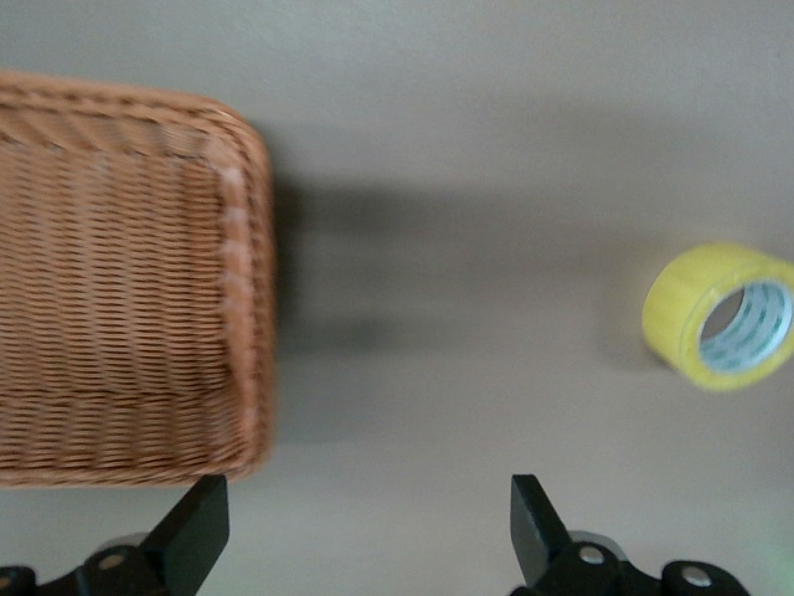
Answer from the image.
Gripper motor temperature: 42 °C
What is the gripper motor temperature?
42 °C
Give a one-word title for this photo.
Workspace
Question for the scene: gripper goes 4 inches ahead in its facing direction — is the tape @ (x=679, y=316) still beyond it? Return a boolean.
True
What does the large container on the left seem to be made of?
Woven wicker or rattan
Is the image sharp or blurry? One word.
Blurry
